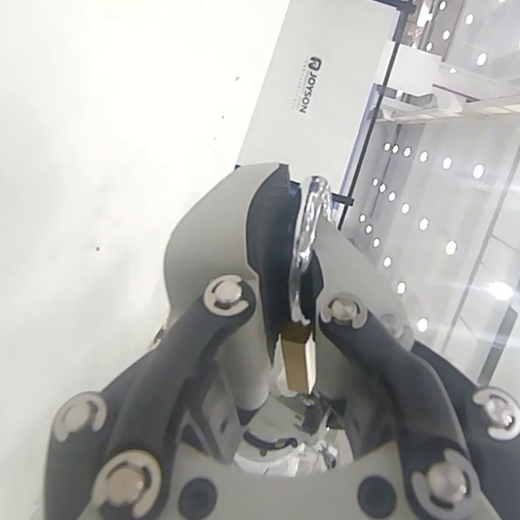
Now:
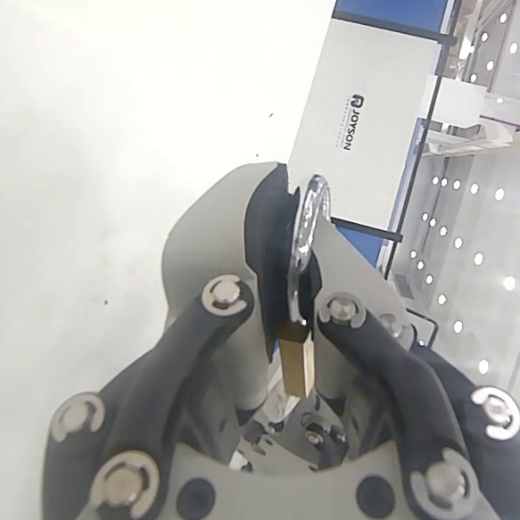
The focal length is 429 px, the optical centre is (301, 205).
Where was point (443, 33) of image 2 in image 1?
[403, 0]
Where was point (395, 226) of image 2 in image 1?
[347, 190]
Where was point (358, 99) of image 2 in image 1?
[315, 61]
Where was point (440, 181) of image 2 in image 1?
[391, 148]
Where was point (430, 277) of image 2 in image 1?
[377, 241]
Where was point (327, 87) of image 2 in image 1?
[288, 49]
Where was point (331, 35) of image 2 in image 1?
out of view
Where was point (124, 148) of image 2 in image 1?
[108, 111]
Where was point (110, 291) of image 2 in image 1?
[90, 245]
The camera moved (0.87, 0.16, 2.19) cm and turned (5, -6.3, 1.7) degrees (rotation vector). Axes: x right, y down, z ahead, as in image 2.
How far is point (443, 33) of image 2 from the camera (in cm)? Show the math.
In image 1: (403, 0)
Lens distortion: small
With the camera's turn undone = (403, 0) rotated by (-5, 6.3, -1.7) degrees = (444, 35)
Parallax in y = 35 - 33 = 2 px, too small to triangulate
Depth ≈ 285.4 cm
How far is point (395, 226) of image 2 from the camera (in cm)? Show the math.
In image 1: (347, 190)
Lens distortion: small
With the camera's turn undone = (347, 190) rotated by (-5, 6.3, -1.7) degrees = (396, 225)
Parallax in x = 396 - 395 = 1 px, too small to triangulate
Depth ≈ 308.9 cm
